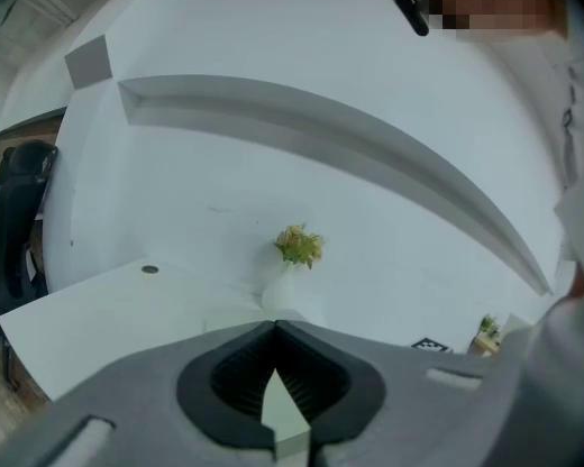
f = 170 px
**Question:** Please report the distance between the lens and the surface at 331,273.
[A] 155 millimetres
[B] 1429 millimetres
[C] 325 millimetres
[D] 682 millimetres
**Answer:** D

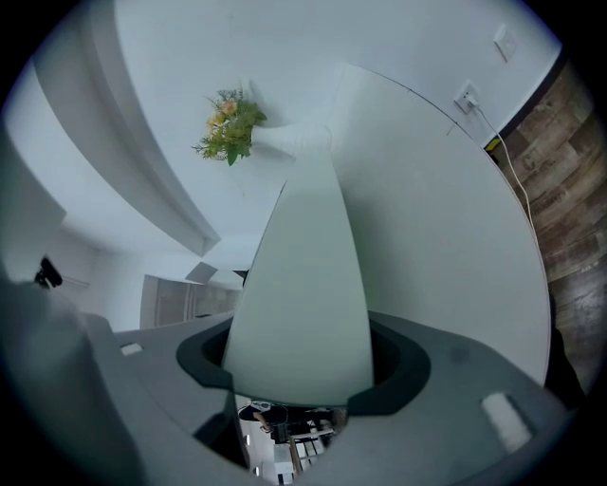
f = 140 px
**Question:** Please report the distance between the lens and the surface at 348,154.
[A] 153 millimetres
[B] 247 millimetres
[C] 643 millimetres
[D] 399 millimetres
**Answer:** B

